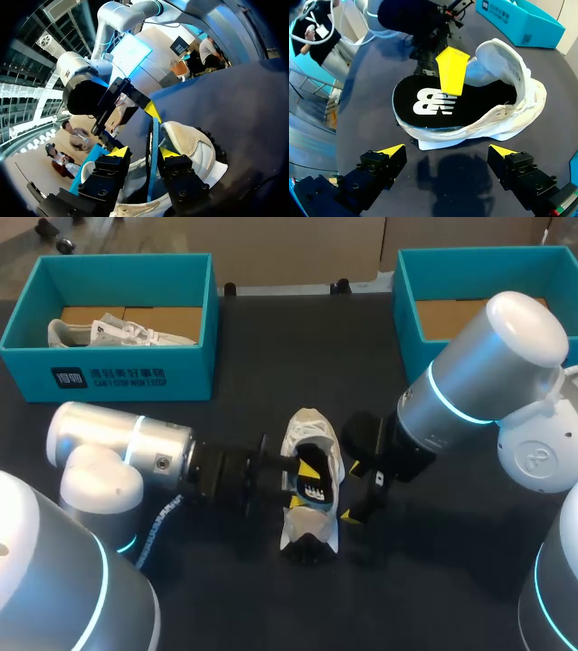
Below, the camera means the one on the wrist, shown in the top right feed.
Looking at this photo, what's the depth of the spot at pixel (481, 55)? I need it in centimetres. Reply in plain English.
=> The spot at pixel (481, 55) sits 10.9cm from the camera.
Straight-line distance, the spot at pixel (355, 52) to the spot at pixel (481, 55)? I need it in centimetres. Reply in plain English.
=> Between the spot at pixel (355, 52) and the spot at pixel (481, 55), the distance is 60.6cm.
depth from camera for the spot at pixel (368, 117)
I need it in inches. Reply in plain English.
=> The spot at pixel (368, 117) sits 10.2in from the camera.
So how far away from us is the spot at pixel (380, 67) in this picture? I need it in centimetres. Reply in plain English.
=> The estimated depth of the spot at pixel (380, 67) from the camera is 32.6cm.
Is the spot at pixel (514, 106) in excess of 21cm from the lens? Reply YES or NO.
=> NO
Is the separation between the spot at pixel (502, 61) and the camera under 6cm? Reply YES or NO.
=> NO
